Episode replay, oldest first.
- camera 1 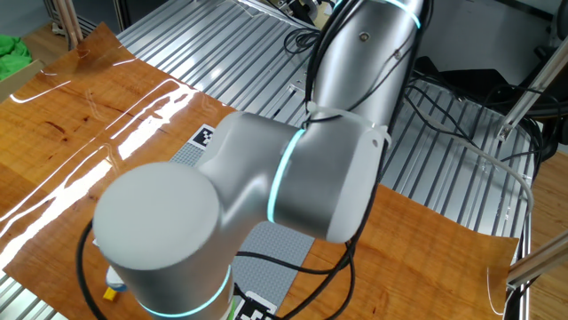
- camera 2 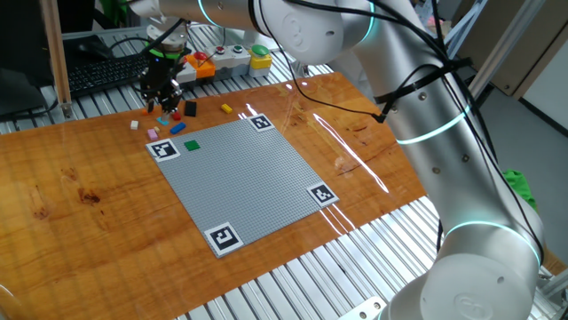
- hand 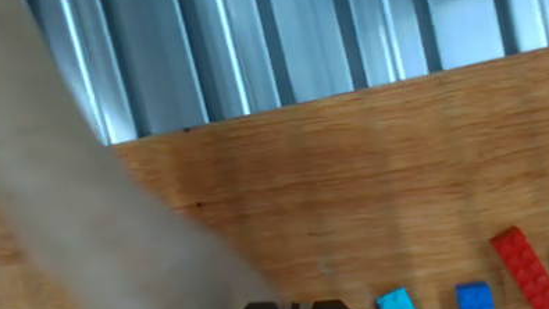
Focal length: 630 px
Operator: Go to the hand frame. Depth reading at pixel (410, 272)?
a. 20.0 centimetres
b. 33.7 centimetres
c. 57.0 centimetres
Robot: b. 33.7 centimetres
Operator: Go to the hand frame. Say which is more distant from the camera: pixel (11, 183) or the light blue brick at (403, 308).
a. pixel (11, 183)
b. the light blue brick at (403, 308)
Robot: b. the light blue brick at (403, 308)
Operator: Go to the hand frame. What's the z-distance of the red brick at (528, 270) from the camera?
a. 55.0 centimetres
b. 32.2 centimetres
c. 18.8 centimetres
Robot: b. 32.2 centimetres
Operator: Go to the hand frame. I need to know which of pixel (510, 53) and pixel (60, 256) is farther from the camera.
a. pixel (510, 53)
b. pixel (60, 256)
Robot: a. pixel (510, 53)
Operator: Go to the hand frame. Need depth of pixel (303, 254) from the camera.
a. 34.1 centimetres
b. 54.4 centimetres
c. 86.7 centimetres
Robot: a. 34.1 centimetres
